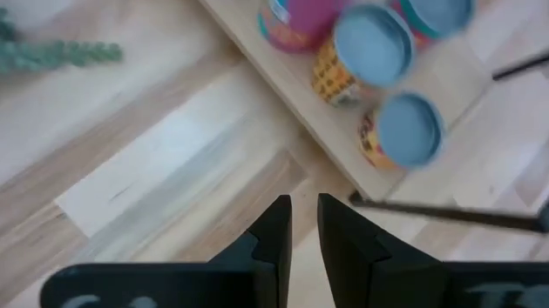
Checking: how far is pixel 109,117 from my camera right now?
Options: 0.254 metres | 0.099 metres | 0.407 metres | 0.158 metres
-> 0.254 metres
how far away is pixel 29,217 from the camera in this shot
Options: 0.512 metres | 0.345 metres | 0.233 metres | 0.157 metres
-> 0.233 metres
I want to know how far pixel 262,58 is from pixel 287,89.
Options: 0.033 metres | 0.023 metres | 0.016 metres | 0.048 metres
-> 0.033 metres
